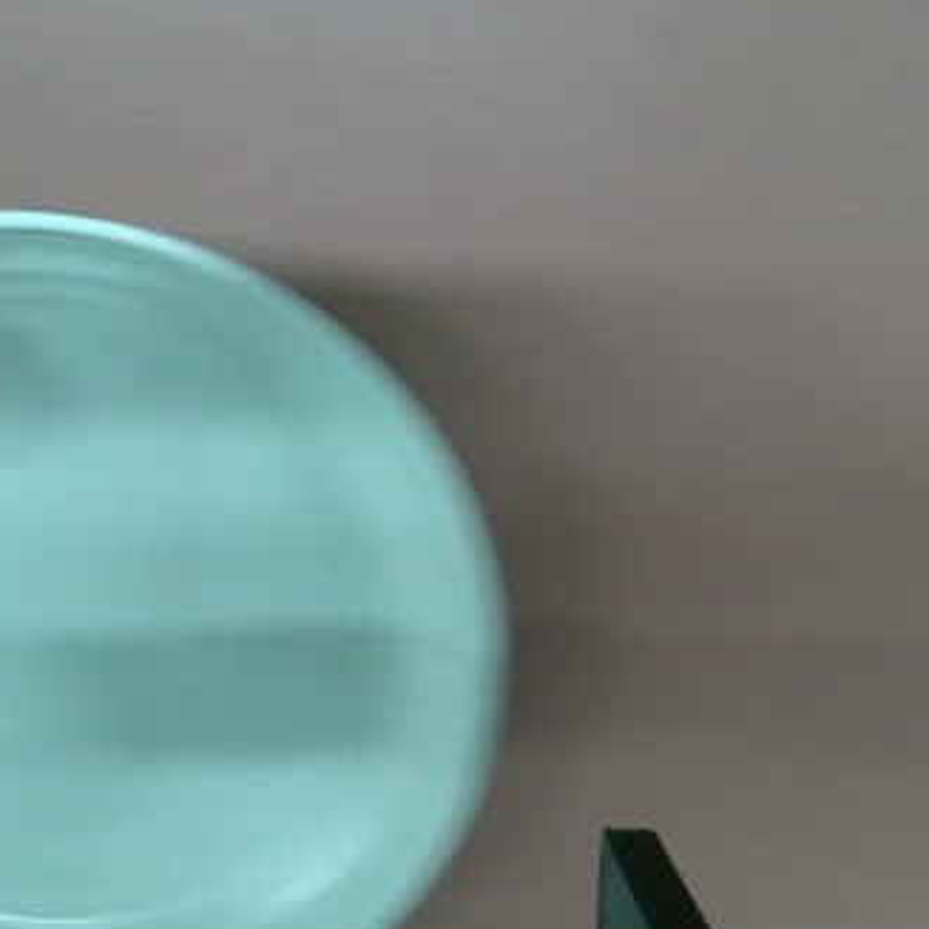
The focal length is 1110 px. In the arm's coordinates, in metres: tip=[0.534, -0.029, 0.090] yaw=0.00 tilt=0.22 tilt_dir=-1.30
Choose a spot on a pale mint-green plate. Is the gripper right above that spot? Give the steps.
Pale mint-green plate: at (177, 609)
Going straight down, the gripper lands at: (277, 591)
Gap right in the picture ≈ -0.023 m
Gap up in the picture ≈ -0.003 m
Picture right, in the arm's axes = (cos(yaw), sin(yaw)) = (cos(0.00), sin(0.00)) = (1.000, 0.000)
Picture up, in the arm's axes = (-sin(yaw), cos(yaw)) = (0.000, 1.000)
Move = gap right × picture right + gap up × picture up = -0.023 × (1.000, 0.000) + (-0.003) × (0.000, 1.000) = (-0.023, -0.003) m
Target = tip + move = (0.534, -0.029) + (-0.023, -0.003) = (0.511, -0.032) m
Length of the move = √((-0.023)² + (-0.003)²) = 0.023 m
Lined up (within 0.02 m)? 0.023 ≥ 0.02, so no
